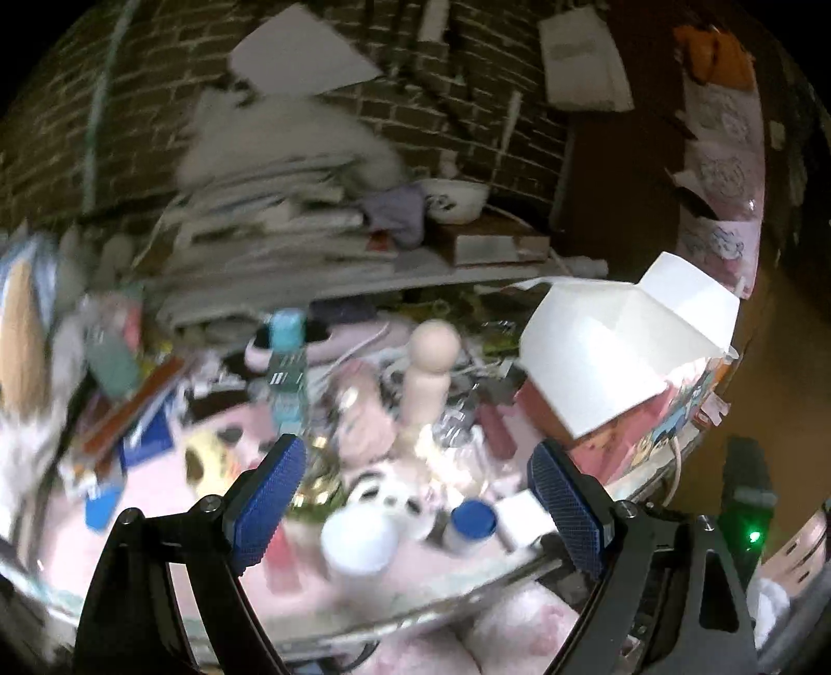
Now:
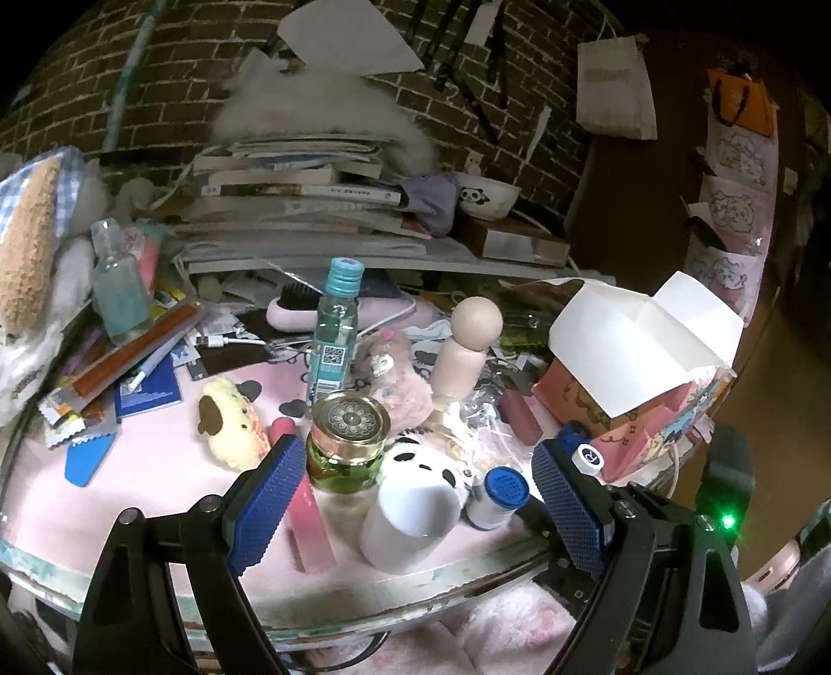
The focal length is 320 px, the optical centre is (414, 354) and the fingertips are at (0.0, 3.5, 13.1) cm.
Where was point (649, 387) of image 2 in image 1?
[619, 401]
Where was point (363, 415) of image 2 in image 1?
[316, 457]
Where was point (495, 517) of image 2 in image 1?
[461, 540]
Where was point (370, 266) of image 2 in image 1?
[338, 296]
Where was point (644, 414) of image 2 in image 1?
[623, 421]
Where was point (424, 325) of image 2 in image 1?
[400, 343]
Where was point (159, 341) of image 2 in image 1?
[151, 398]
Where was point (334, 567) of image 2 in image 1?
[304, 592]
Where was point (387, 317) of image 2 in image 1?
[359, 344]
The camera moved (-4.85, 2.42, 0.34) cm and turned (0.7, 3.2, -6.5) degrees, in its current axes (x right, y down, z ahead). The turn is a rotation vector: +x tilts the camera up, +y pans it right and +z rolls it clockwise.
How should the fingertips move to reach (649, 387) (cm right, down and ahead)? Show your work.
Same point in image 1: (619, 401)
Lens distortion: too large to triangulate
Estimated depth: about 18.8 cm
Right of the camera: about 17.3 cm
Down from the camera: about 2.4 cm
From the fingertips = (right, down, depth) - fingertips = (17.3, 2.4, 18.8) - (0.0, 3.5, 13.1) = (17.3, -1.1, 5.7) cm
Between the fingers? no
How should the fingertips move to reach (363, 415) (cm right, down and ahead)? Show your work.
Same point in image 1: (316, 457)
Lens distortion: too large to triangulate
Estimated depth: about 17.7 cm
Right of the camera = (x - centre x) * depth / focal length = (363 - 414) * 17.7 / 320 = -2.8 cm
Down from the camera = (y - centre y) * depth / focal length = (415 - 354) * 17.7 / 320 = 3.4 cm
From the fingertips = (right, down, depth) - fingertips = (-2.8, 3.4, 17.7) - (0.0, 3.5, 13.1) = (-2.8, -0.1, 4.6) cm
Between the fingers? no
